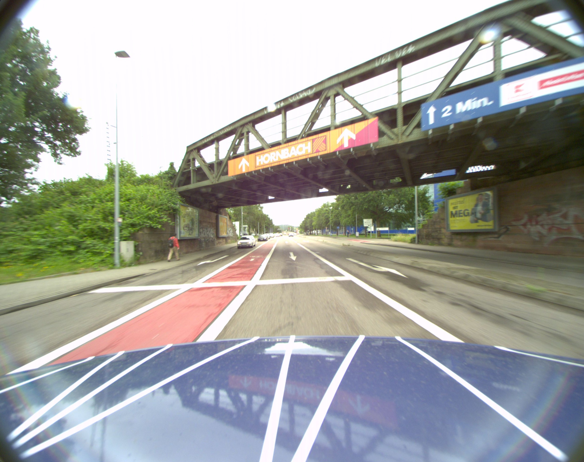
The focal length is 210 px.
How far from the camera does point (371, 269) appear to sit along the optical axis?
27.5ft

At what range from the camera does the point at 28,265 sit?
28.5ft

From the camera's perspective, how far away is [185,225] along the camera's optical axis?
1640 cm

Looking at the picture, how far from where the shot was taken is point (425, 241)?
19480 mm

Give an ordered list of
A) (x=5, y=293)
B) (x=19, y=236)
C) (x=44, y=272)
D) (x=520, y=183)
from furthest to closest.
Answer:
1. (x=520, y=183)
2. (x=19, y=236)
3. (x=44, y=272)
4. (x=5, y=293)

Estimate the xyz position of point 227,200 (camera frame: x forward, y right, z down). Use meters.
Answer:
(22.57, -7.18, -3.55)

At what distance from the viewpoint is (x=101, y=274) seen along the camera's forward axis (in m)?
8.85

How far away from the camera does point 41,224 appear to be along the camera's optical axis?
10.4 m

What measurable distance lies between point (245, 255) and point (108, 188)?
9.95 m

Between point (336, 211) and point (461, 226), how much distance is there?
53317 millimetres

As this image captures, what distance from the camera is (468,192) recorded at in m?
15.0

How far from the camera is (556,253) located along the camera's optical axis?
10.2 metres

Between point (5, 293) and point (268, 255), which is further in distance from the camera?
point (268, 255)

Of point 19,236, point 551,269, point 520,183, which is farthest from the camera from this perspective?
point 520,183

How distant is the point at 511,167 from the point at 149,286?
68.0ft

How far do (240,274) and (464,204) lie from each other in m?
16.7

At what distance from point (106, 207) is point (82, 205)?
271 cm

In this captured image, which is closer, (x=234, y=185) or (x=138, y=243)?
(x=138, y=243)

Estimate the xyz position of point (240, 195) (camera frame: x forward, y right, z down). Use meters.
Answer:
(20.28, -5.23, -3.69)

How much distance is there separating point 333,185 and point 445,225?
32.8 feet

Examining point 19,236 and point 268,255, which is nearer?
point 19,236

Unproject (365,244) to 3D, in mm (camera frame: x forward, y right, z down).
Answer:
(21933, 7768, 1236)

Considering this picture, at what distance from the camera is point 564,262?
8.75 metres
